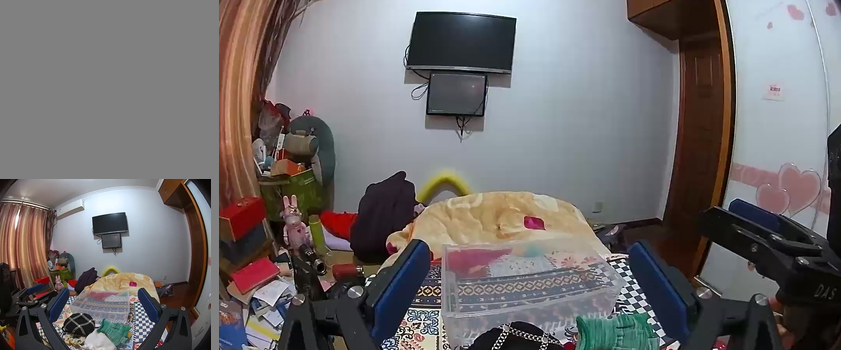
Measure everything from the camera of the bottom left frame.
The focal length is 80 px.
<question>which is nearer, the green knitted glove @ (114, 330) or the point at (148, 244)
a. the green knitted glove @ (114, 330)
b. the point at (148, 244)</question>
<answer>a</answer>
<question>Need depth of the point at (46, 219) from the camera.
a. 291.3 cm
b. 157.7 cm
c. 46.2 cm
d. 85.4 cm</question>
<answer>b</answer>
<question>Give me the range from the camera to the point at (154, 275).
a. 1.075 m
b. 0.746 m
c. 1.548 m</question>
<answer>c</answer>
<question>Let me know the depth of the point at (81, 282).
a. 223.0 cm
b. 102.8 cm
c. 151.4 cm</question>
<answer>b</answer>
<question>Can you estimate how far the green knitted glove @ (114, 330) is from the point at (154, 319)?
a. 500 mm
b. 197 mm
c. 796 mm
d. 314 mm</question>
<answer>b</answer>
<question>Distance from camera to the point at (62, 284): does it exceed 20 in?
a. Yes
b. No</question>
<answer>a</answer>
